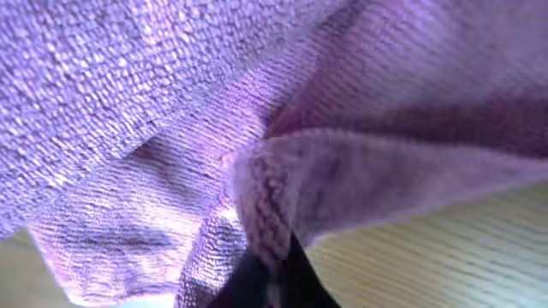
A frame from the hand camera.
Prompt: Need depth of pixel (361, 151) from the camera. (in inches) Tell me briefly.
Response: About 3.9 in.

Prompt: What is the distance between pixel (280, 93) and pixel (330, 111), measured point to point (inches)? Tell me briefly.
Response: They're about 0.7 in apart.

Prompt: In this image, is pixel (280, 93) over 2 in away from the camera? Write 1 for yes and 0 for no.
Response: 1

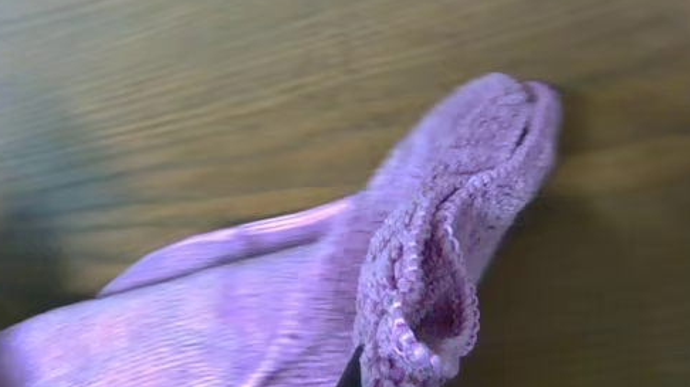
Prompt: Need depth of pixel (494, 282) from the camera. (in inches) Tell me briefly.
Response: About 6.2 in.

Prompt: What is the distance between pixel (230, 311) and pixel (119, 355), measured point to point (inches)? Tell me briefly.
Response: They're about 1.8 in apart.

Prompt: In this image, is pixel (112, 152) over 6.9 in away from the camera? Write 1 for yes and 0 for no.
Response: 1

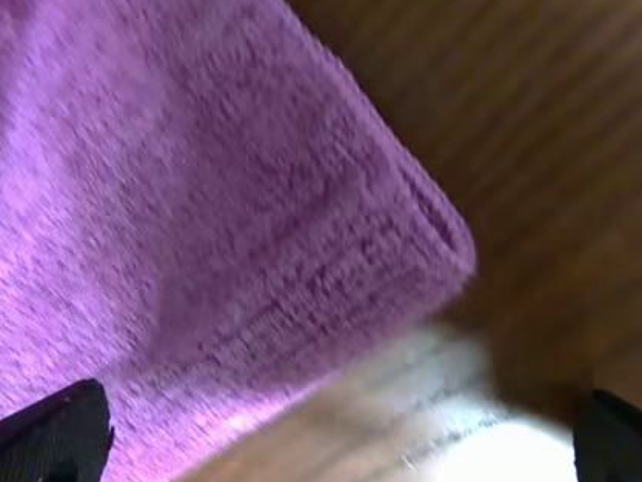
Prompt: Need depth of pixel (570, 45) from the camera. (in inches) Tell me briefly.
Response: About 3.3 in.

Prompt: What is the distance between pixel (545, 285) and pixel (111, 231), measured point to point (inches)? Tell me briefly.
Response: They're about 4.0 in apart.

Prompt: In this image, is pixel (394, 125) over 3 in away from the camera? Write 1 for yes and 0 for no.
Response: 1

